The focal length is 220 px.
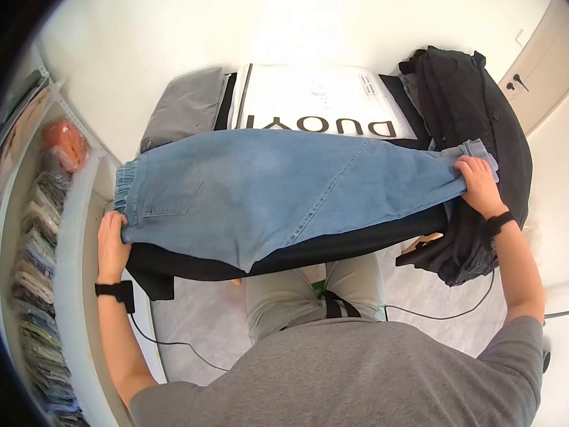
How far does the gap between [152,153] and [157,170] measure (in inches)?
2.13

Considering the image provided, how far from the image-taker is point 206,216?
0.38 metres

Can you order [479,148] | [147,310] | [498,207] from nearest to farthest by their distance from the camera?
1. [498,207]
2. [479,148]
3. [147,310]

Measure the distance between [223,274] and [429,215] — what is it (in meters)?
0.51

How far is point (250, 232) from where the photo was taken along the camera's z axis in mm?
361

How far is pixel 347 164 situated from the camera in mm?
420

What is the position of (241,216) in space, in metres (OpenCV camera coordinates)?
(-0.075, 0.005, 0.372)

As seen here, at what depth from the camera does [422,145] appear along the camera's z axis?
485mm

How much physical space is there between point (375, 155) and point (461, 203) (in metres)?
0.23

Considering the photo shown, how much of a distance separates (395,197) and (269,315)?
0.41m

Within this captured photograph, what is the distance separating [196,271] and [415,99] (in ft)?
2.71

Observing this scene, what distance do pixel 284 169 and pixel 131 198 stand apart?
33.2 centimetres

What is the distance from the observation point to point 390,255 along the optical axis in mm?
1120

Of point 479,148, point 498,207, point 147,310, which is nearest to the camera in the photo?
point 498,207

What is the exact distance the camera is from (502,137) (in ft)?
1.11

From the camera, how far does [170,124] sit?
0.45 metres

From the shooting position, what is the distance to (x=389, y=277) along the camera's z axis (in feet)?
3.53

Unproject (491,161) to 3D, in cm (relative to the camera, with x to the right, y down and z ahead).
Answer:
(46.3, -12.9, 31.8)

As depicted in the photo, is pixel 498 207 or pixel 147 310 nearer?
pixel 498 207

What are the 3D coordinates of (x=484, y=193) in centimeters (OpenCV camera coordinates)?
(37.8, -4.5, 28.6)

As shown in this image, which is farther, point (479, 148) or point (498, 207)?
point (479, 148)

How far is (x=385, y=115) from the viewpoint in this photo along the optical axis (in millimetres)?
502
